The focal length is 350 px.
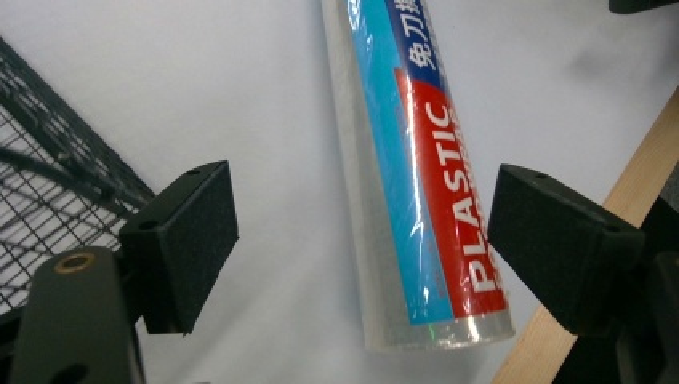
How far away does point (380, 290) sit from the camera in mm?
137

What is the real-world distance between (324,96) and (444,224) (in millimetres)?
122

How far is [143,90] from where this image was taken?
0.689 ft

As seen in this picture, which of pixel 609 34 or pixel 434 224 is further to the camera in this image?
pixel 609 34

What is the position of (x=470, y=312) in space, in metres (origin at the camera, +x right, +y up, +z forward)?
(0.045, -0.042, 0.121)

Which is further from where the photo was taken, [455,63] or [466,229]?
[455,63]

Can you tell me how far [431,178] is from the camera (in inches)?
5.44

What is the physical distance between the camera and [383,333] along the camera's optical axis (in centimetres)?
13.3

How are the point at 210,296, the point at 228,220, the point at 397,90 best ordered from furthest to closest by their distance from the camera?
the point at 210,296 → the point at 397,90 → the point at 228,220

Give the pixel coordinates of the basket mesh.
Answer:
(48, 184)

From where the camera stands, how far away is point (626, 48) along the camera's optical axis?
9.80 inches

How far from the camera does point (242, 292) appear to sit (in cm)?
17.5

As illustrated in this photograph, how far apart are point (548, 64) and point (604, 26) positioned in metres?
0.065

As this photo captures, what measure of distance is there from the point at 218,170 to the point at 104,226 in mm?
124

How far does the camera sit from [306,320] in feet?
0.566

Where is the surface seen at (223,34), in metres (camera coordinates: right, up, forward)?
(-0.077, 0.105, 0.229)

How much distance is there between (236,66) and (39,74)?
116 mm

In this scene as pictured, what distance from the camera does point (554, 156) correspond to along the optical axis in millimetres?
213
